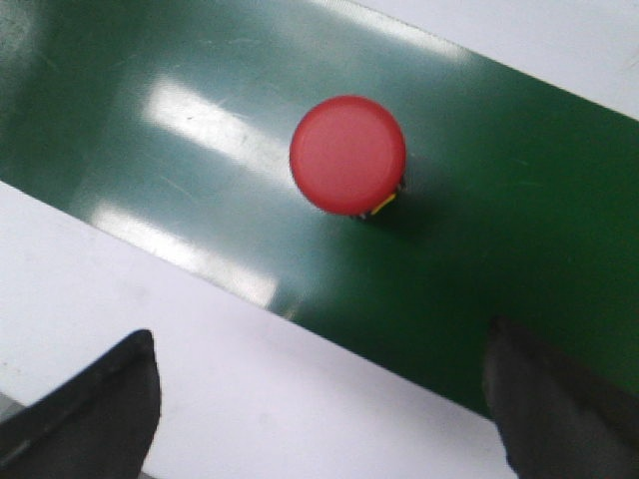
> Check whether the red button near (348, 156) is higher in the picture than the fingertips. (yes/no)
yes
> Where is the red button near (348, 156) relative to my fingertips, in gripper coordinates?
0.5 cm to the right, 4.4 cm up and 2.4 cm forward
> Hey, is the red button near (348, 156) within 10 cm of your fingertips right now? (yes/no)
yes
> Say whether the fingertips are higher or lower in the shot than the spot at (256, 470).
higher
